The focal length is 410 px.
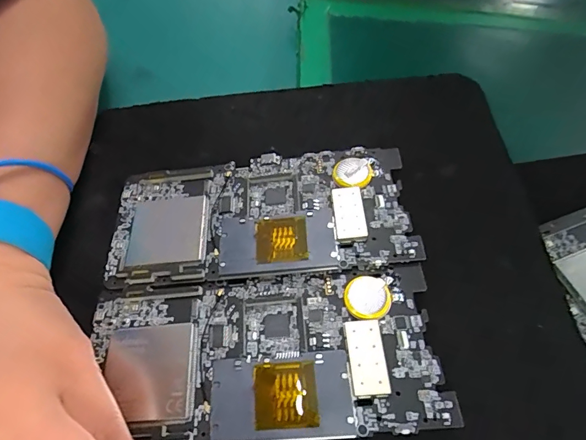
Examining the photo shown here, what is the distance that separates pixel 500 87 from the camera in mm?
440

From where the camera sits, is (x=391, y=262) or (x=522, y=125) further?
(x=522, y=125)

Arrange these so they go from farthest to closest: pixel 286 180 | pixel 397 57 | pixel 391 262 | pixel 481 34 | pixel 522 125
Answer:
pixel 522 125 > pixel 397 57 > pixel 481 34 > pixel 286 180 > pixel 391 262

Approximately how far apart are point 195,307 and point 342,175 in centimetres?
10.1

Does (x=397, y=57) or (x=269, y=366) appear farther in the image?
(x=397, y=57)

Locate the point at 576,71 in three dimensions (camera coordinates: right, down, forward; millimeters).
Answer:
(264, -138, 398)

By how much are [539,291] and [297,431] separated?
0.13 m

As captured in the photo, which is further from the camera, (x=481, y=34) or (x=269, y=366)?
(x=481, y=34)

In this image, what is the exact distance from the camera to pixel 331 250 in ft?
0.64

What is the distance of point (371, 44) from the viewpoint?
37.3 centimetres

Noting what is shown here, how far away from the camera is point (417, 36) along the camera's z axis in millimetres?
358

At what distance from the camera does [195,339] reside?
0.18 metres

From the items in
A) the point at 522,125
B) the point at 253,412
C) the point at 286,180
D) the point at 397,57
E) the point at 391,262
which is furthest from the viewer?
the point at 522,125

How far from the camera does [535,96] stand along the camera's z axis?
447mm

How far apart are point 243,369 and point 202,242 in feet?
0.22

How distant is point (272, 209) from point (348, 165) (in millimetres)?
47

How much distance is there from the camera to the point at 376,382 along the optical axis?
0.16 m

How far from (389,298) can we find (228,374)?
77mm

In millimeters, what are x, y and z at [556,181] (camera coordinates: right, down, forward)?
(159, -23, 257)

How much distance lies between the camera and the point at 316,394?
162 mm

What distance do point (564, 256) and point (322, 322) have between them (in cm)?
15.1

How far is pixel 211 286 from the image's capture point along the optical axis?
0.644ft

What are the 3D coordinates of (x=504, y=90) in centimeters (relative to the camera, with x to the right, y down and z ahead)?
(22.1, -13.6, 44.4)
